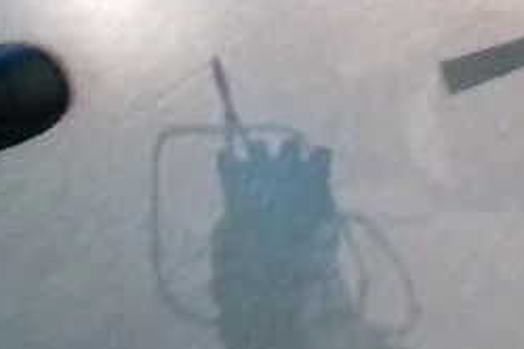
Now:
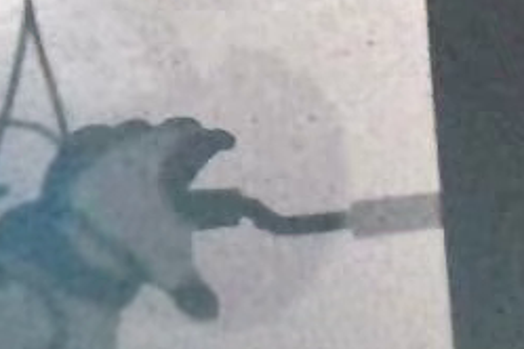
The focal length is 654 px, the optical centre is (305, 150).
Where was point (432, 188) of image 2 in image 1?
out of view
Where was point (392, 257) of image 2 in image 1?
out of view
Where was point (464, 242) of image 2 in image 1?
out of view
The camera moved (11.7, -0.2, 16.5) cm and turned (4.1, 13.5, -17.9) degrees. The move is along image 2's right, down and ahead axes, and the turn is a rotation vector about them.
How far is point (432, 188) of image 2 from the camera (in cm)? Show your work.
Match in image 1: out of view, so can't triangulate
Depth ≈ 43.7 cm
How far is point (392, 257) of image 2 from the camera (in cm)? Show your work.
Match in image 1: out of view, so can't triangulate
Depth ≈ 42.1 cm
